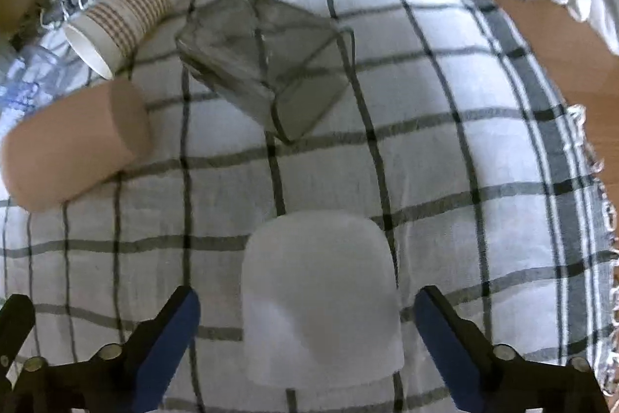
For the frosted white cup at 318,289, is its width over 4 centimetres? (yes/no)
Yes.

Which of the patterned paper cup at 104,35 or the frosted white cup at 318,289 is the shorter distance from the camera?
frosted white cup

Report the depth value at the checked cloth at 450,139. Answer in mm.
170

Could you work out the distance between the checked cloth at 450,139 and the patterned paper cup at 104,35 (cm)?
25.9

